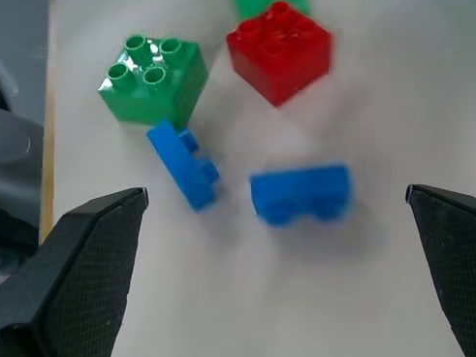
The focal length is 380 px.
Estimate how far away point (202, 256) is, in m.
0.14
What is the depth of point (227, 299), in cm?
13.0
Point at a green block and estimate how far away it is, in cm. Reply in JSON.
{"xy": [155, 81], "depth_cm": 15.5}
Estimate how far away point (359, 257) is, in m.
0.13
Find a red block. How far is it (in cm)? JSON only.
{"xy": [280, 50], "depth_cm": 15.0}
